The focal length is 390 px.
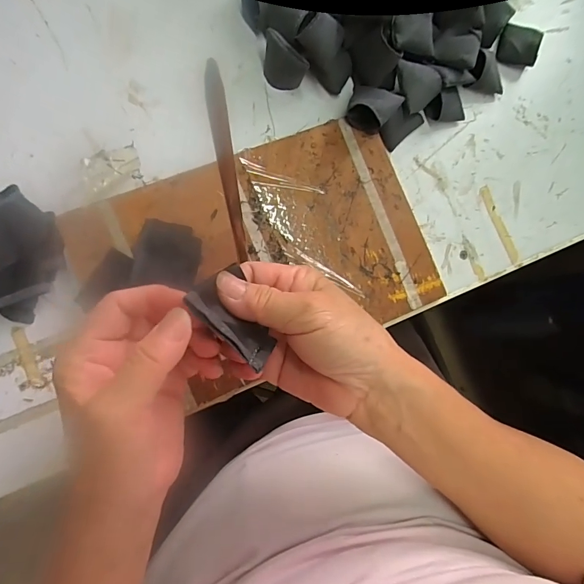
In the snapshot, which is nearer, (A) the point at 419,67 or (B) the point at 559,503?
(B) the point at 559,503

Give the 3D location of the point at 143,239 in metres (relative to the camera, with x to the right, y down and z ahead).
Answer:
(-0.115, -0.041, 0.304)

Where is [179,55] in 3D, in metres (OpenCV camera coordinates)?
(-0.098, -0.206, 0.340)

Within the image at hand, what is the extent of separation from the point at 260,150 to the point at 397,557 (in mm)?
305

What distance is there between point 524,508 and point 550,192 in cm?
28.7

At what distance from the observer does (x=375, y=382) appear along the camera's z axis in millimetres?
207

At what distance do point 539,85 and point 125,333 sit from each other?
1.409 feet

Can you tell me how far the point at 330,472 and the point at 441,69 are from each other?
34.1 cm

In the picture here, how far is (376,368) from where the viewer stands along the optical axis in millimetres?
204

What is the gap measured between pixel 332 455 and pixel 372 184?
8.75 inches

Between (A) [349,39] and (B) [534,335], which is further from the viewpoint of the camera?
(B) [534,335]

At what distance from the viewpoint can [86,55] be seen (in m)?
0.328

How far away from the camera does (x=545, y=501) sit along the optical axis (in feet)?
0.728

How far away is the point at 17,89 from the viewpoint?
320 millimetres

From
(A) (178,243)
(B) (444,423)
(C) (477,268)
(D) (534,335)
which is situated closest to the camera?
(B) (444,423)

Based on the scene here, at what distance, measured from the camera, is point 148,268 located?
30.2cm

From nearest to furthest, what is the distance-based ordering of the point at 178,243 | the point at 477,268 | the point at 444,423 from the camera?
1. the point at 444,423
2. the point at 178,243
3. the point at 477,268

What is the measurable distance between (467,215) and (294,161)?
0.540 feet

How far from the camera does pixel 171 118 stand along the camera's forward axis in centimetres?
33.3

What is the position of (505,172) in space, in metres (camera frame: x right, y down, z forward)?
(0.199, -0.112, 0.364)

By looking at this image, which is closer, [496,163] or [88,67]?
[88,67]

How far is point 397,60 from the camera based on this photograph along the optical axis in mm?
324

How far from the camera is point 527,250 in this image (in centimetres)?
35.9
